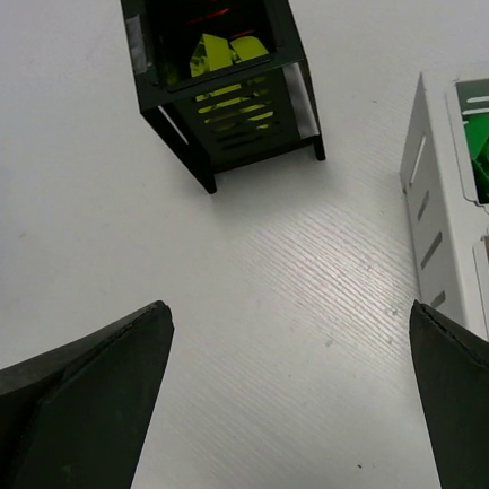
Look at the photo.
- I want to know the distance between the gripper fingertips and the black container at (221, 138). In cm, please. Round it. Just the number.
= 23
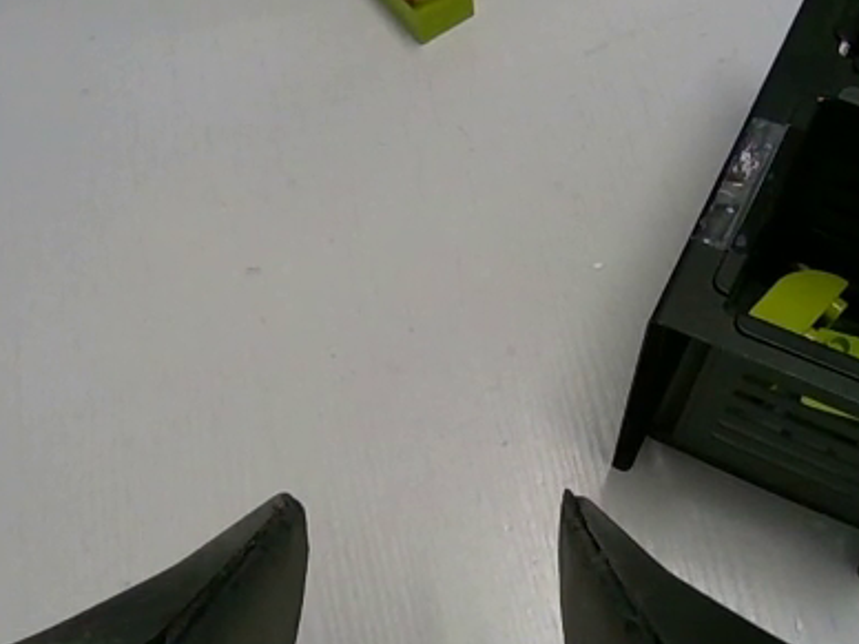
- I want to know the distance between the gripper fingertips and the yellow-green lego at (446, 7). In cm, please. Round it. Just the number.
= 34
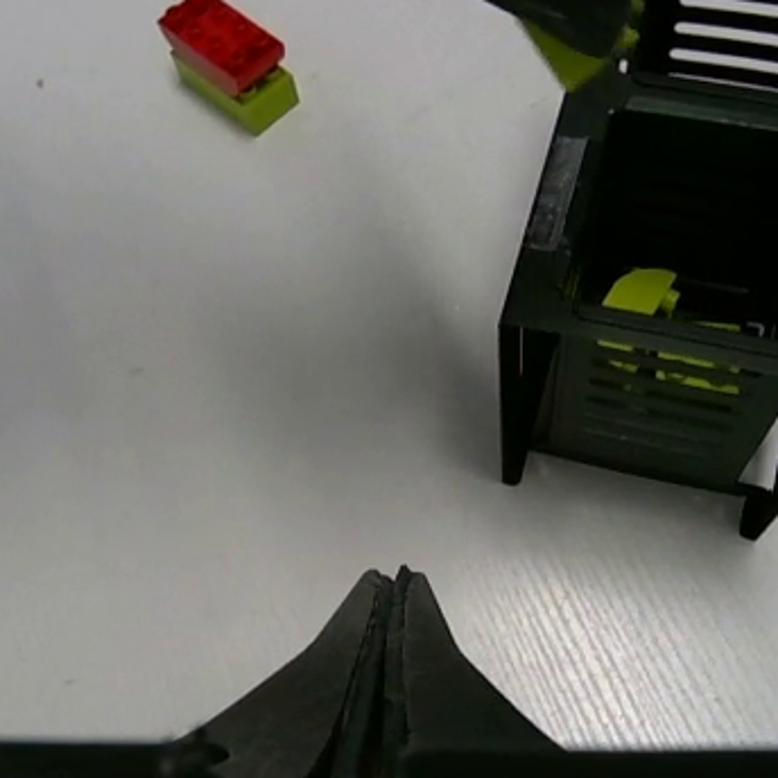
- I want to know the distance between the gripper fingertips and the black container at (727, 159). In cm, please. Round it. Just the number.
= 22
